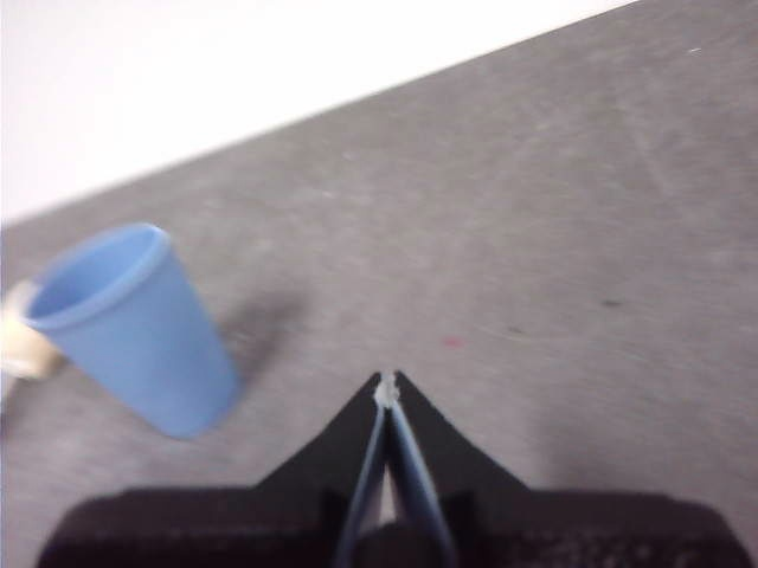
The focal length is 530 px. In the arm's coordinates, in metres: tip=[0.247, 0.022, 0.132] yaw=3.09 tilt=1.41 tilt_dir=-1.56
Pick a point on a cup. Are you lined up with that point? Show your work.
Cup: pixel (132, 326)
Spot straight below the gripper: below the image
Offset right in the image ≈ -0.141 m
Offset up in the image ≈ 0.114 m
Image right, in the arm's axes = (cos(yaw), sin(yaw)) = (cos(3.09), sin(3.09)) = (-0.999, 0.052)
Image up, in the arm's axes = (-sin(yaw), cos(yaw)) = (-0.052, -0.999)
Move = offset right × image right + offset up × image up = -0.141 × (-0.999, 0.052) + 0.114 × (-0.052, -0.999) = (0.135, -0.121) m
Goal = tip + move = (0.247, 0.022) + (0.135, -0.121) = (0.382, -0.099) m
Distance to move = √(0.135² + (-0.121)²) = 0.181 m
Lined up (within 0.02 m)? 0.181 ≥ 0.02, so no
